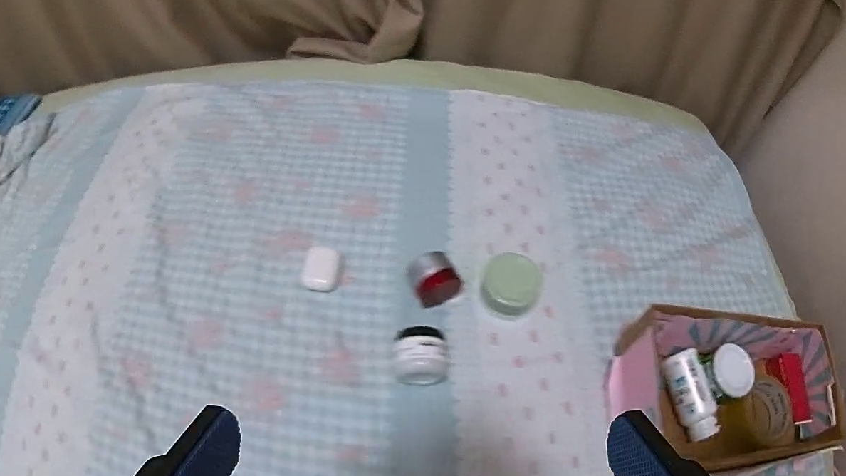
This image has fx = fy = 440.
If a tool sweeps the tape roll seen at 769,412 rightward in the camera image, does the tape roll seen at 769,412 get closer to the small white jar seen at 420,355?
No.
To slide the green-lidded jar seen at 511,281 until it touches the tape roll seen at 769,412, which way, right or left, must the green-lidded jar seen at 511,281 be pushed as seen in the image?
Right.
